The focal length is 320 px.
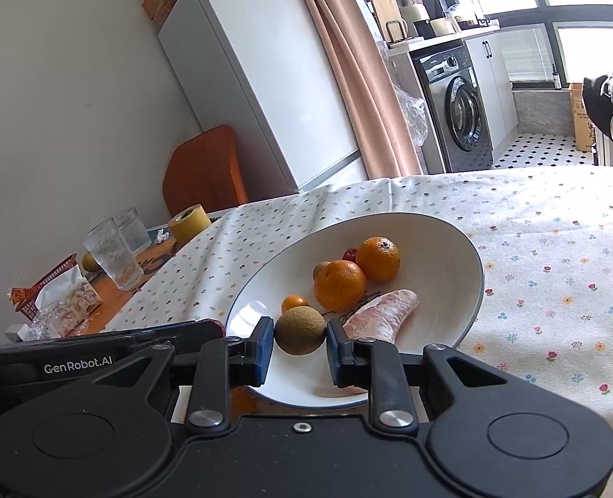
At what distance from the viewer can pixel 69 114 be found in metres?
0.965

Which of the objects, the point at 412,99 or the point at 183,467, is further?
the point at 412,99

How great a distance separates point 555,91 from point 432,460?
2.653 metres

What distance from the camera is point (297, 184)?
1.054 meters

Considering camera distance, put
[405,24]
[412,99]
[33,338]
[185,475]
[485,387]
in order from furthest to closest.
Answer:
[405,24] → [412,99] → [33,338] → [485,387] → [185,475]

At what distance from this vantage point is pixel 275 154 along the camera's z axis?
1.019m

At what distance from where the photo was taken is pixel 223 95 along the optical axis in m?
1.032

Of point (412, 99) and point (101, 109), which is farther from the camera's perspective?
point (412, 99)

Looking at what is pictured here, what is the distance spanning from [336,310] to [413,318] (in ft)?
0.208

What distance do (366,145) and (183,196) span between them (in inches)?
29.73

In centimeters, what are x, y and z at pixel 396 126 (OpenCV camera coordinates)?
(35.2, -47.6, 116.9)

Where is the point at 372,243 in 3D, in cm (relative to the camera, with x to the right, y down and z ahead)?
(5.4, -0.4, 26.1)

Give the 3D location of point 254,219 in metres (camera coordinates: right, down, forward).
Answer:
(-0.087, -0.051, 0.544)

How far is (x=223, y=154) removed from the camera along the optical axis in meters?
1.095

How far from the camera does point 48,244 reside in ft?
3.291

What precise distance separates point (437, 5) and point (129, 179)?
2502 millimetres

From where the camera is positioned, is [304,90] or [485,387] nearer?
[485,387]

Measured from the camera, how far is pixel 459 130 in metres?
1.514

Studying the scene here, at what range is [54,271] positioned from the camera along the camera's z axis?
670 millimetres

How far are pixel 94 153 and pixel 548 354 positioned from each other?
1.439 m

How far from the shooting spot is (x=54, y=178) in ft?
3.219

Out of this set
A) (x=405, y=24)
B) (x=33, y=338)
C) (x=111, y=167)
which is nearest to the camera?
(x=33, y=338)

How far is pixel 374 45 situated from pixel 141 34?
0.996m
